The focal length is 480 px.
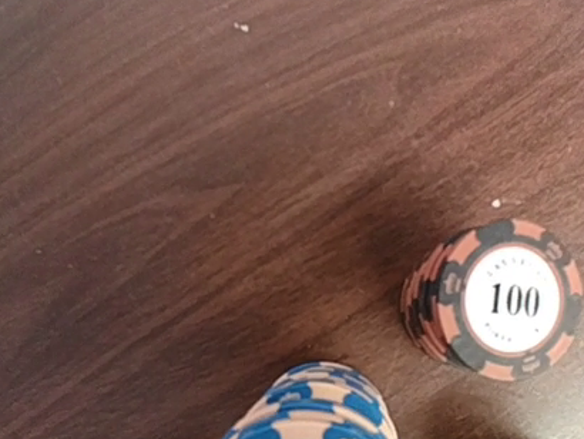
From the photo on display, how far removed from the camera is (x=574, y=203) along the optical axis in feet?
0.493

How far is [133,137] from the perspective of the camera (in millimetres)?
165

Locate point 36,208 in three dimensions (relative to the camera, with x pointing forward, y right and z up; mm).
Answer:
(163, -96, 5)

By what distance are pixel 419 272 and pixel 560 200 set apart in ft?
0.218

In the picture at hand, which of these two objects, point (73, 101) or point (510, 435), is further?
point (73, 101)

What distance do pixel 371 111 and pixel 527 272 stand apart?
3.09 inches

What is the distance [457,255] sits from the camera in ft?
0.362

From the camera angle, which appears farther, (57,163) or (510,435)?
(57,163)

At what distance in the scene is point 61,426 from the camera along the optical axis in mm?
149

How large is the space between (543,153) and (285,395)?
122 millimetres

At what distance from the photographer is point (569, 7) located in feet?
0.536

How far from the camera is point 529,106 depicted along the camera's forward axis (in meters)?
0.157

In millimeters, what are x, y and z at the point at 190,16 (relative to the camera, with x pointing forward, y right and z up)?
(172, -39, 79)

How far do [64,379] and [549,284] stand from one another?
6.20 inches

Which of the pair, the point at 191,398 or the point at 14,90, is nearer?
the point at 191,398

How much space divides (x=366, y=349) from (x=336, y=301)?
0.060 ft

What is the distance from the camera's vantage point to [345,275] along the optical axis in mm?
152

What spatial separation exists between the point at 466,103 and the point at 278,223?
0.078m

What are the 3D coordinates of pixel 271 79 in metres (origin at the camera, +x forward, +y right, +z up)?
(0.165, -0.007, 0.050)

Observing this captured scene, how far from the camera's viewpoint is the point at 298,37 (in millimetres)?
167

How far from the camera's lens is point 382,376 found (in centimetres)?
14.5
